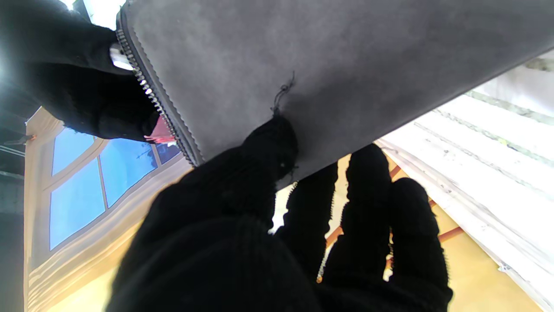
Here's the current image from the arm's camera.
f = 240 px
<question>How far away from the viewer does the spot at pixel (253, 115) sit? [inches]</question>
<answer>5.1 inches</answer>
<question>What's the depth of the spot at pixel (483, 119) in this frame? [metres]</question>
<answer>0.217 metres</answer>
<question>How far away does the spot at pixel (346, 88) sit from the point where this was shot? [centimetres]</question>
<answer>11.6 centimetres</answer>
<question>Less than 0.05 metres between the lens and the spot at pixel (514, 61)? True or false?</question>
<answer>false</answer>
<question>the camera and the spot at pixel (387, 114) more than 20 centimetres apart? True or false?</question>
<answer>false</answer>
